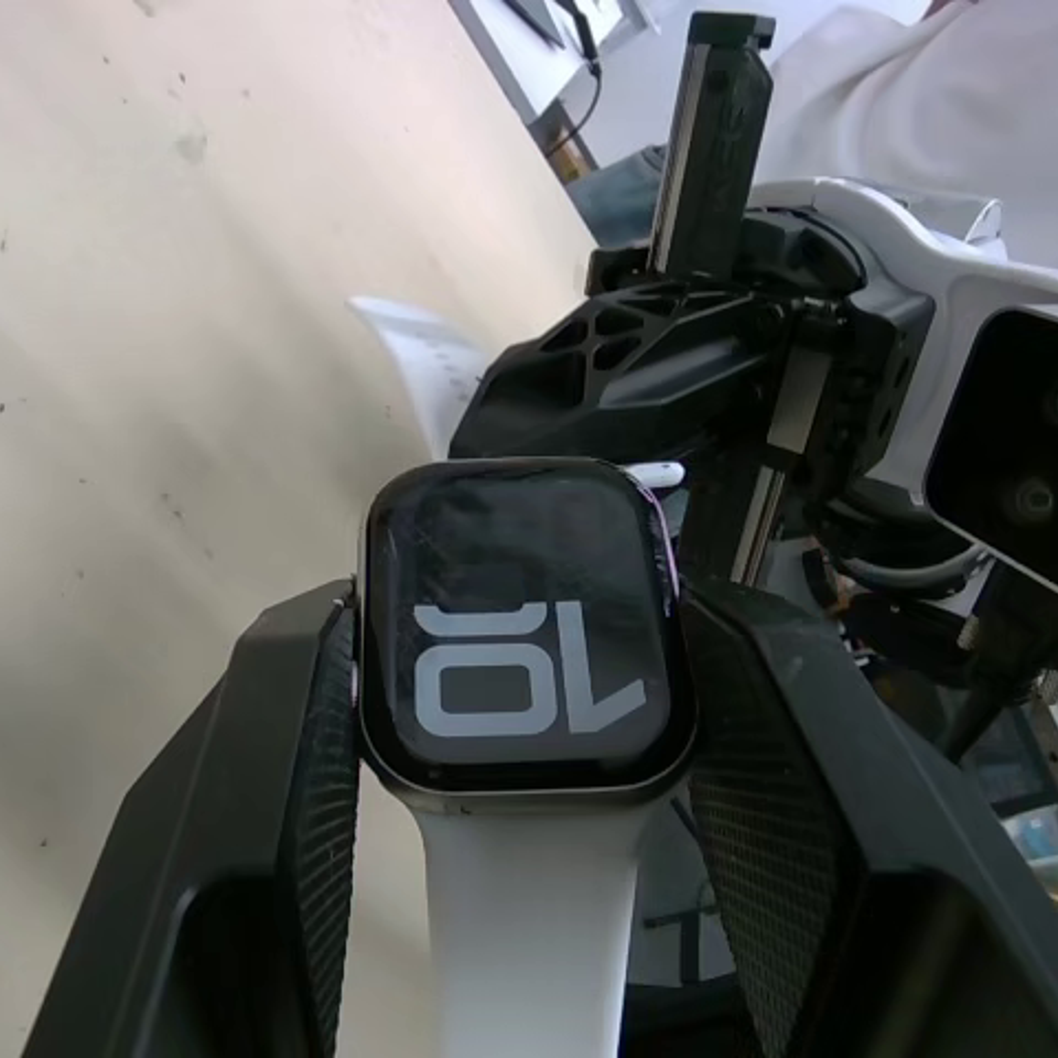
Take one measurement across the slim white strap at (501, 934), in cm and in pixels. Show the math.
Physical size ≈ 2.1 cm
Edge pixels: (431, 936), (629, 932)
Apparent size = √((629 - 431)² + (936 - 932)²) = 198 px
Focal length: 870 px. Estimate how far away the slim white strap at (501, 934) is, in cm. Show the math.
Depth = focal length · physical size / apparent size = 870 · 2.1 / 198 = 9.2 cm
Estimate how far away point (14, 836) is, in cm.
14.0
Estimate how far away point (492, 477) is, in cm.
10.2
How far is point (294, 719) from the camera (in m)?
0.07
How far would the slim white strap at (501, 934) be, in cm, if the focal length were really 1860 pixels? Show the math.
Depth = focal length · physical size / apparent size = 1860 · 2.1 / 198 = 19.7 cm
